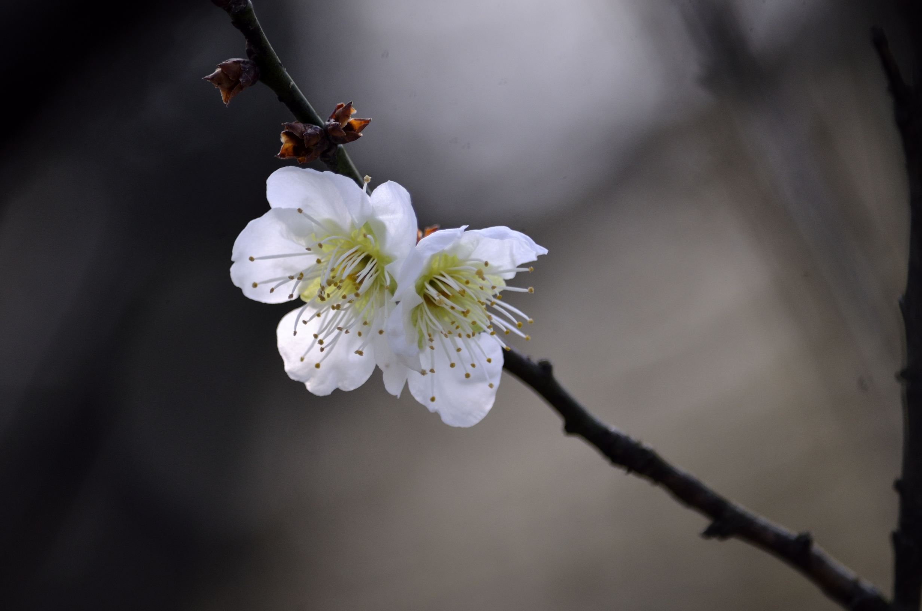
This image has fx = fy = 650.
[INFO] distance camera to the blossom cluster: 3 in
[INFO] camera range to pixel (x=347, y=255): 3 in
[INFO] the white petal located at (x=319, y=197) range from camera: 3 in
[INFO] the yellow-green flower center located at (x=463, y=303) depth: 3 in
